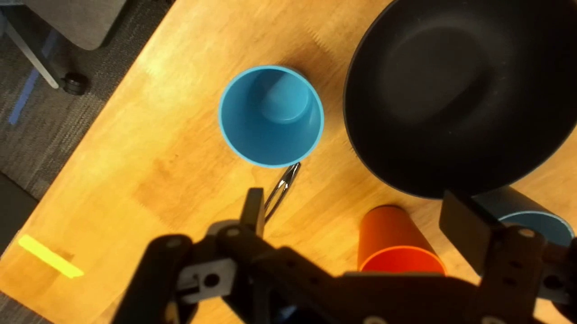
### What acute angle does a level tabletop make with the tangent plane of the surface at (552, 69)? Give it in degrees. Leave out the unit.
69

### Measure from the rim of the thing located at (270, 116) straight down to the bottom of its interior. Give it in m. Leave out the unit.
0.08

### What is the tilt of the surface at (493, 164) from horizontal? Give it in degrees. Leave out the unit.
68

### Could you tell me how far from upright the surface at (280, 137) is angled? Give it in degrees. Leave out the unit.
6

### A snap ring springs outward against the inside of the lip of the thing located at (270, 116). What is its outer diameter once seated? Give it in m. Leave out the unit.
0.07

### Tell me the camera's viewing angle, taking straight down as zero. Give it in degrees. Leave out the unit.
25

